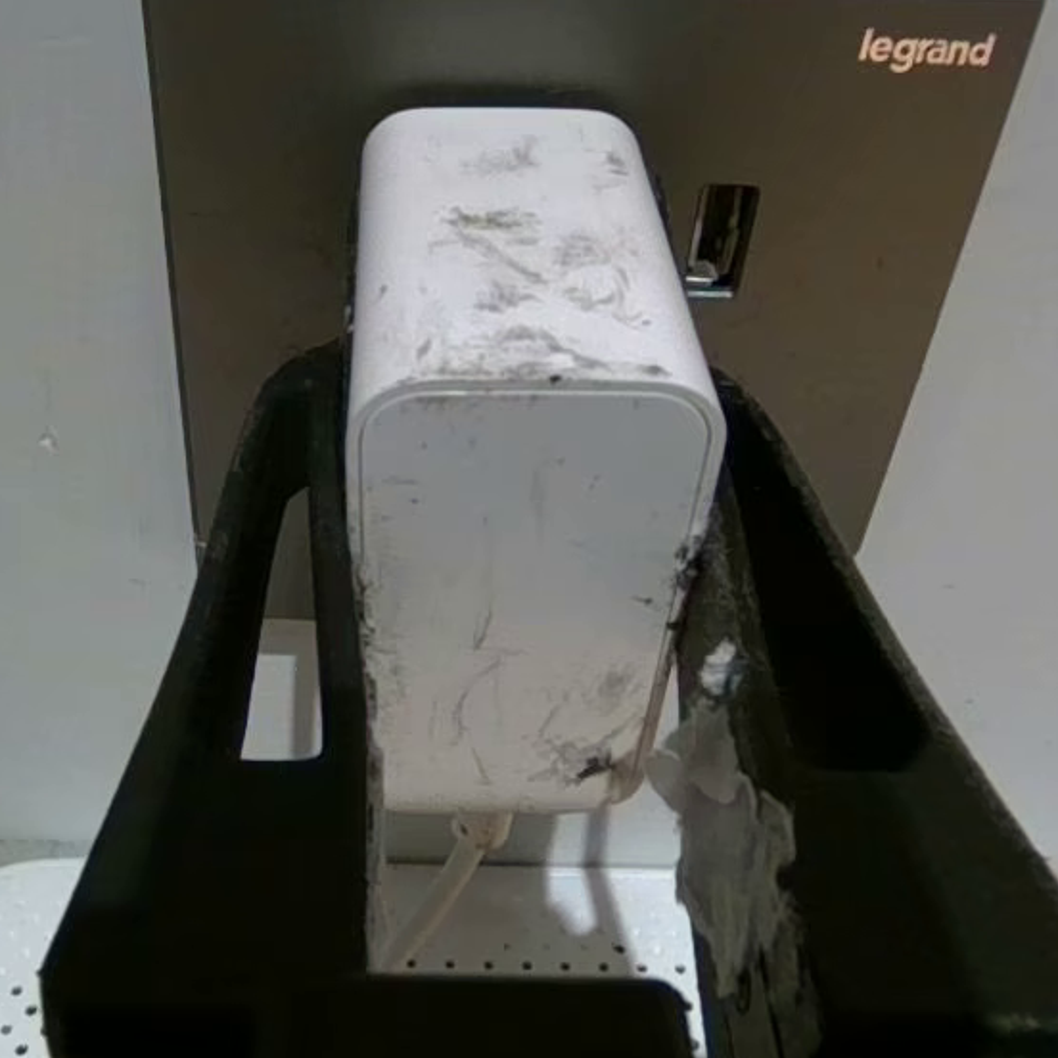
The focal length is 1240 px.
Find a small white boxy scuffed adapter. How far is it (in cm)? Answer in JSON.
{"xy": [522, 466], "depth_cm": 10.3}
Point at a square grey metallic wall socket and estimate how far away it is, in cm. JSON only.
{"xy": [897, 177], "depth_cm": 13.2}
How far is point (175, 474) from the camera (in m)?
0.173
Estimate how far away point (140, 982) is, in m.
0.067
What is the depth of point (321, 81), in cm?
12.6
